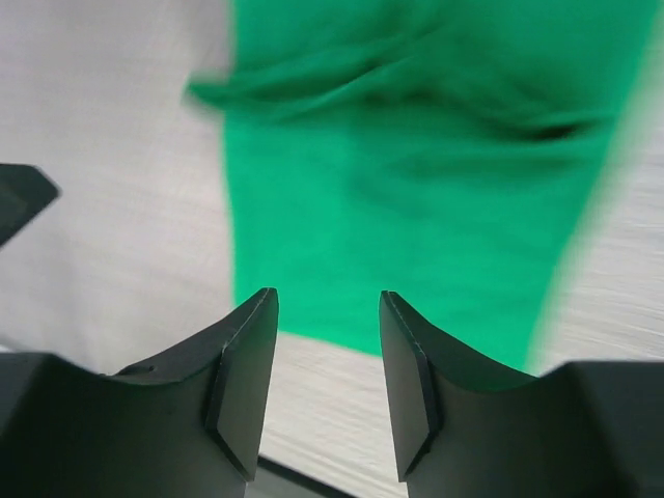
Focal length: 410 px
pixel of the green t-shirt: x=415, y=187
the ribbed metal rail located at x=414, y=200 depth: not in frame
